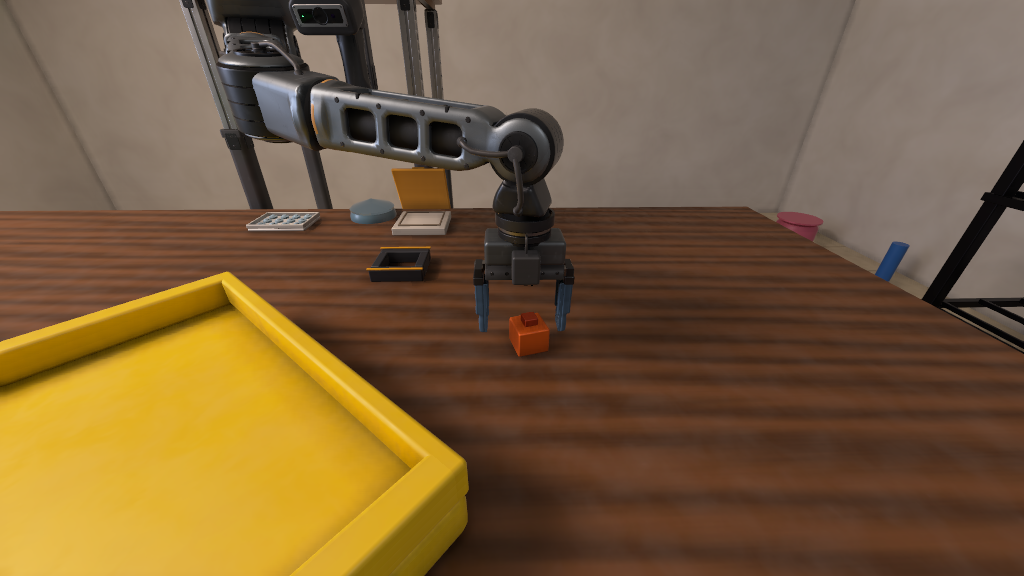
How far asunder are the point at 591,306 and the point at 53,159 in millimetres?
4354

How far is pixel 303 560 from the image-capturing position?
261 millimetres

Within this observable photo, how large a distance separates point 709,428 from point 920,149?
3.170 m

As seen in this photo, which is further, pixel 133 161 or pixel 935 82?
pixel 133 161

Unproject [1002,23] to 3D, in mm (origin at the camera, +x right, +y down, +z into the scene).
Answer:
(2546, -1373, 1944)

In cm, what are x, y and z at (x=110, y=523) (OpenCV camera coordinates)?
(-30.2, 17.7, 28.2)

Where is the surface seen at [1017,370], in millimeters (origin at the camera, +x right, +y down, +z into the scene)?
(684, 112, 507)

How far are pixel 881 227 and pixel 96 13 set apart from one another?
5654 mm

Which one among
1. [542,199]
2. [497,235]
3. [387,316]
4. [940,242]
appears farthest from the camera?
[940,242]

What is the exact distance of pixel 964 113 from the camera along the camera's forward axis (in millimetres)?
2107

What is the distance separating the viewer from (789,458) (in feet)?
1.276

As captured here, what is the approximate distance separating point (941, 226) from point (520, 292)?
2990 millimetres

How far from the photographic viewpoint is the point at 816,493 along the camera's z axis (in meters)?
0.357

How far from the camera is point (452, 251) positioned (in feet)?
2.745

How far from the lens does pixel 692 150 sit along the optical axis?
3.224m

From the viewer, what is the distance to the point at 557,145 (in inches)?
14.94

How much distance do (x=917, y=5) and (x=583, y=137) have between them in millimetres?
2149

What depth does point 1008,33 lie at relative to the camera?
192.2 cm

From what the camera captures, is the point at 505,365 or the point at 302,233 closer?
the point at 505,365

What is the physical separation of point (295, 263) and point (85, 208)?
151.24 inches

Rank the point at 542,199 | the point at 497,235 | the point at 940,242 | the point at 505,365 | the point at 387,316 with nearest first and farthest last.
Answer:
1. the point at 542,199
2. the point at 497,235
3. the point at 505,365
4. the point at 387,316
5. the point at 940,242

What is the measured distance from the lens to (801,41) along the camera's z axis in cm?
285.3

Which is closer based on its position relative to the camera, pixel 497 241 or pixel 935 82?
pixel 497 241
